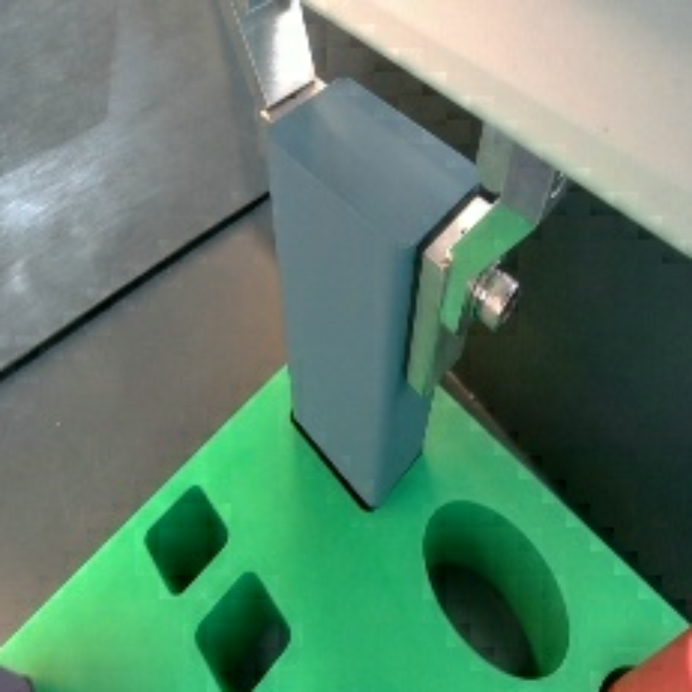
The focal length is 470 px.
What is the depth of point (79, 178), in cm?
31.1
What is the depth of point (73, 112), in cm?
31.0
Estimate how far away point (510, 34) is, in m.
0.07
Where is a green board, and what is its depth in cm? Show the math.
Location: (253, 549)
Edge pixels: (82, 569), (630, 569)
Size in the image = 630 - 82 = 548 px
Actual size ≈ 20.5 cm
Distance = focal length · actual size / size in the image = 470 · 20.5 / 548 = 17.6 cm
